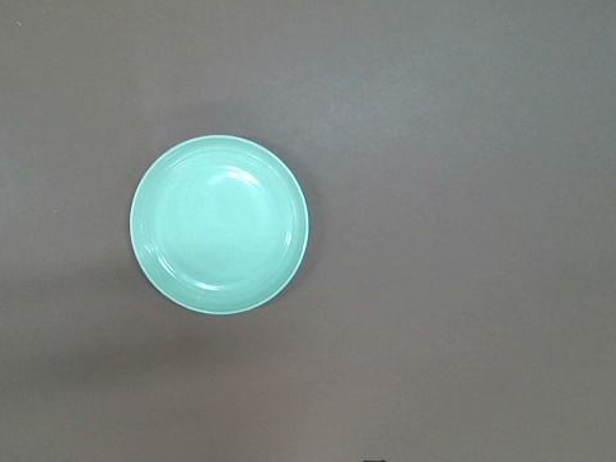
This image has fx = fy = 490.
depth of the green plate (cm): 57
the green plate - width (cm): 20
